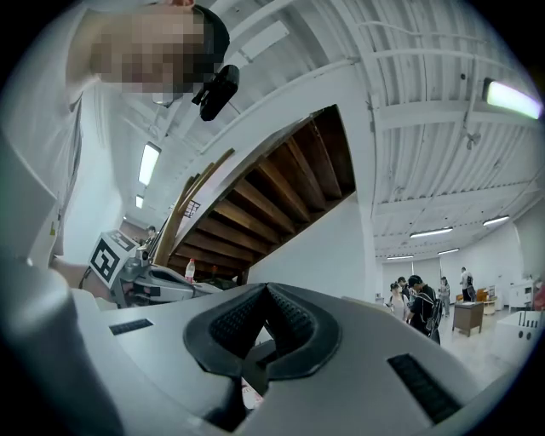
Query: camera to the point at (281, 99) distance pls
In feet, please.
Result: 2.2 feet.
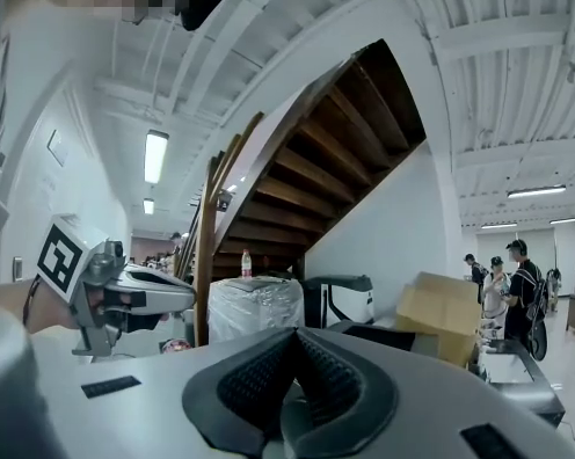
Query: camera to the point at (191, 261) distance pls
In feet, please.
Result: 7.5 feet.
